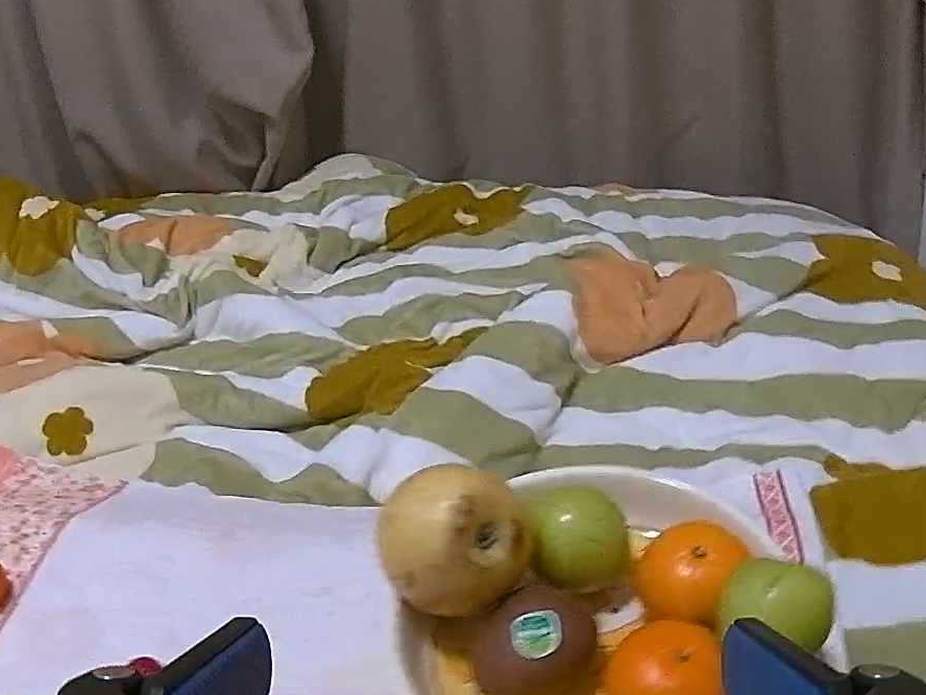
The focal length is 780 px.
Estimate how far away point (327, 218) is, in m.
1.197
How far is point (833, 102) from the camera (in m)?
1.241
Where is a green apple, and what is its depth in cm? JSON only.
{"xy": [789, 595], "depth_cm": 29.8}
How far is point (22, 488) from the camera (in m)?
0.524
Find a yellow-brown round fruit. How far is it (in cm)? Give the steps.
Location: (454, 543)
Edges: (438, 465), (466, 615)
Size in the image = sqrt((466 - 438)^2 + (615 - 465)^2) = 153 px
Real size ≈ 6.9 cm
Distance from the camera = focal length * real size / size in the image = 780 * 6.9 / 153 = 35.2 cm
